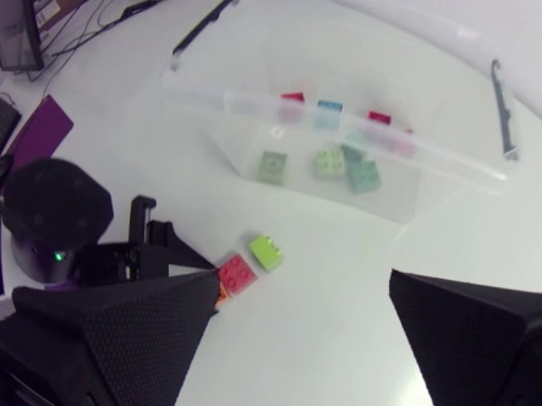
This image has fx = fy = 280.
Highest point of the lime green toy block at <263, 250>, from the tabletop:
3.1cm
